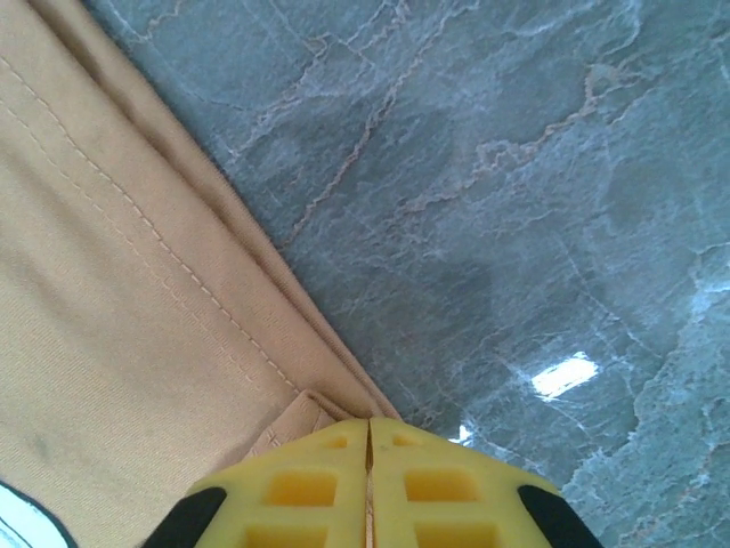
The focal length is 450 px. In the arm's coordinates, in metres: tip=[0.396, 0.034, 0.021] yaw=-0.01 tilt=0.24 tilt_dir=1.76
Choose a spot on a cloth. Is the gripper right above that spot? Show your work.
Cloth: at (168, 353)
Going straight down, the gripper lands at: (372, 429)
Gap right in the image ≈ -0.041 m
Gap up in the image ≈ 0.019 m
Image right, in the arm's axes = (cos(yaw), sin(yaw)) = (cos(-0.01), sin(-0.01)) = (1.000, -0.010)
Image up, in the arm's axes = (-sin(yaw), cos(yaw)) = (0.010, 1.000)
Move = gap right * image right + gap up * image up = -0.041 * (1.000, -0.010) + 0.019 * (0.010, 1.000) = (-0.041, 0.019) m
New position = tip + move = (0.396, 0.034) + (-0.041, 0.019) = (0.355, 0.053) m
Distance to move = sqrt((-0.041)^2 + 0.019^2) = 0.045 m
Lined up (within 0.02 m)? 0.045 >= 0.02, so no
